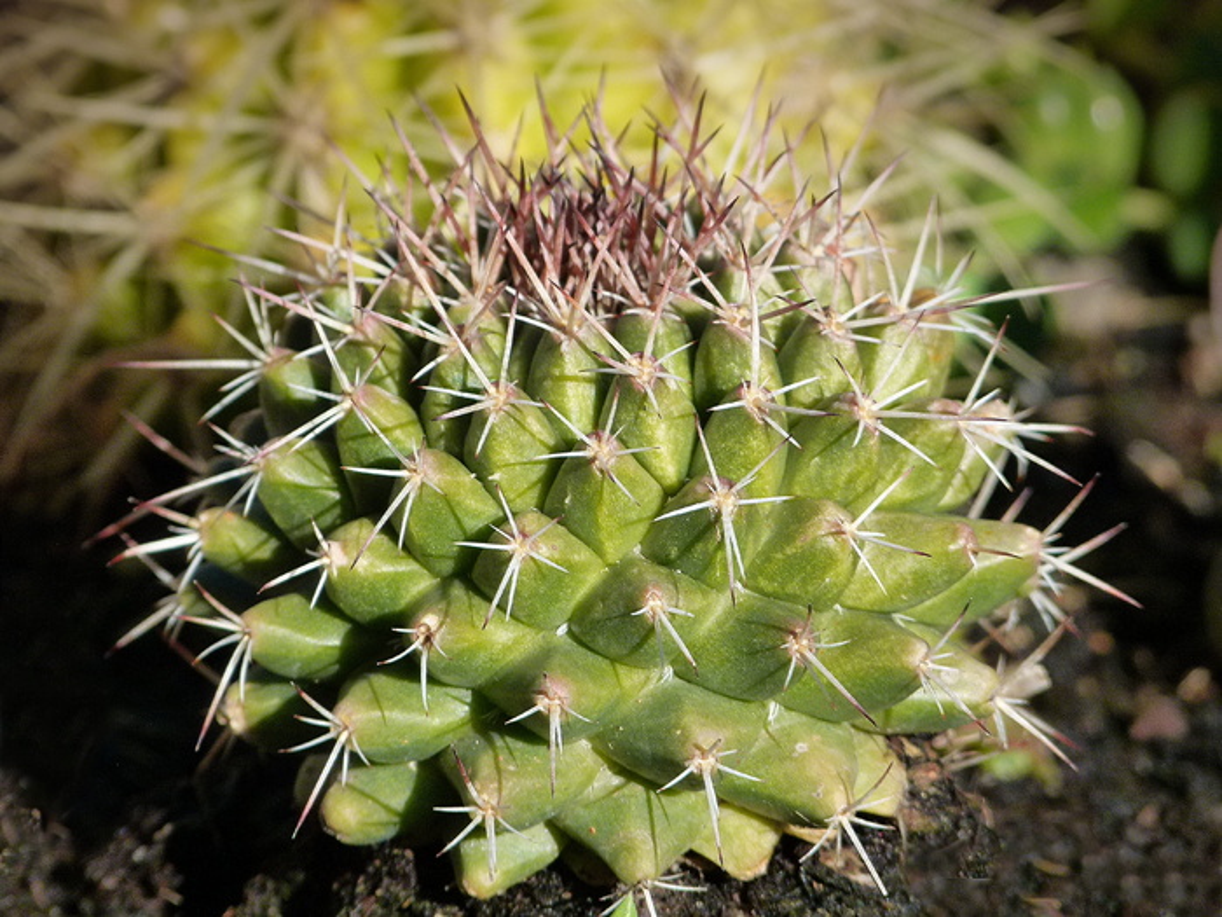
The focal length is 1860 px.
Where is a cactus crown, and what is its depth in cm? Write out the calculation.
Location: (604, 514)
Edge pixels: (130, 549), (1030, 458)
Apparent size = √((1030 - 130)² + (549 - 458)²) = 905 px
Real size ≈ 9.5 cm
Distance = focal length · real size / apparent size = 1860 · 9.5 / 905 = 19.5 cm
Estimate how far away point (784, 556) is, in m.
0.187
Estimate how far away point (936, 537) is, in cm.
19.2
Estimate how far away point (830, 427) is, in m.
0.192
